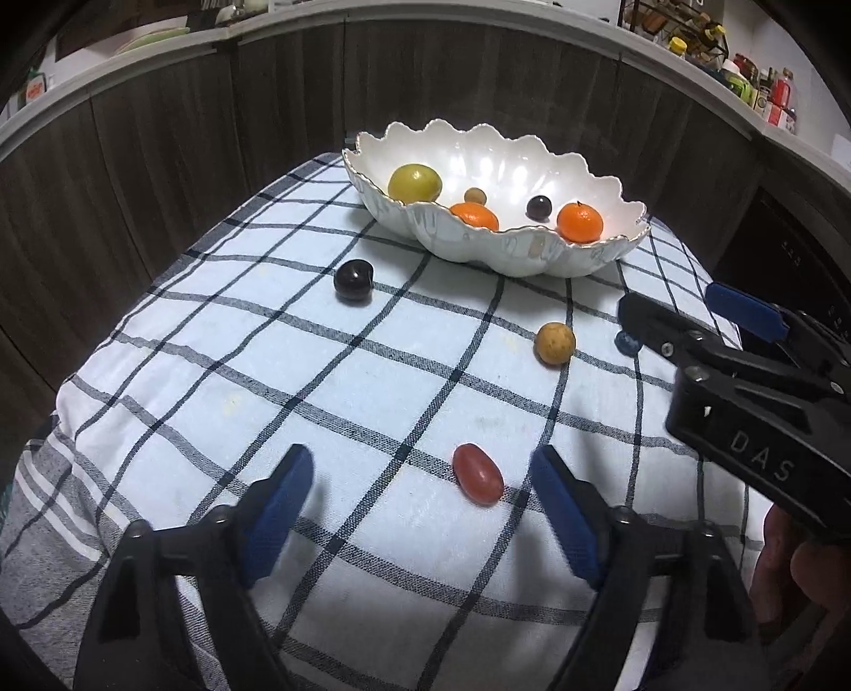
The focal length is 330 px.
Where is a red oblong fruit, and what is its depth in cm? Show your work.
Location: (477, 473)
Endpoints: (460, 486), (494, 462)
Size in the image = √((494 − 460)² + (486 − 462)²) = 42 px
Physical size ≈ 1.8 cm
Depth = focal length × physical size / size in the image = 330 × 1.8 / 42 = 14.1 cm
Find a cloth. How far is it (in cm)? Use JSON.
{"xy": [397, 584], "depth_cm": 11.4}
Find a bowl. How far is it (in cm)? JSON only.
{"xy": [512, 171], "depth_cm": 34.2}
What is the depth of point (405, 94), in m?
0.546
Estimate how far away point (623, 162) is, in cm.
50.7
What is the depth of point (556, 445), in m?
0.160
